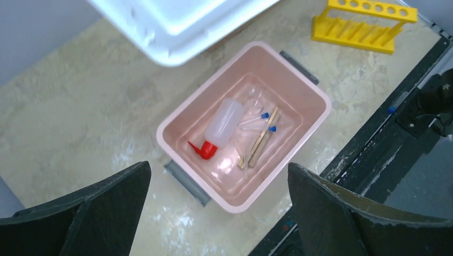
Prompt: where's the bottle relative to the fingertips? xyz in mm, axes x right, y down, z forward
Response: (6, -57, 379)

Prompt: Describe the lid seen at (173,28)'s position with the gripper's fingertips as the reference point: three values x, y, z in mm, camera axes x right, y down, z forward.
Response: (-59, -146, 127)

